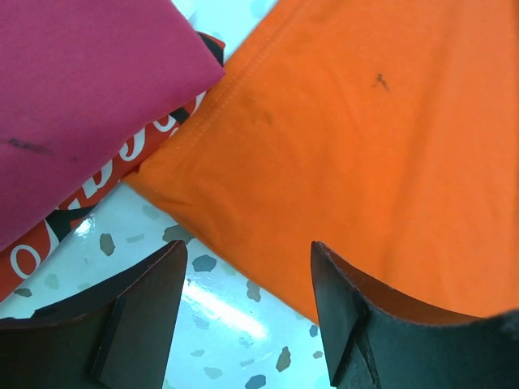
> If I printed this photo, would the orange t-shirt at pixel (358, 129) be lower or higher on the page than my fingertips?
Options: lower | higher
higher
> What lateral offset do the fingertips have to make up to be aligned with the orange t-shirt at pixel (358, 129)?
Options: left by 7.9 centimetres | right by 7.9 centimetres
right by 7.9 centimetres
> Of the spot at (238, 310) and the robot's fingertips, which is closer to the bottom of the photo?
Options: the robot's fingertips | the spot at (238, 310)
the spot at (238, 310)
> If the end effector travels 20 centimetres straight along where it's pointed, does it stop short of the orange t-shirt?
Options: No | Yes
No
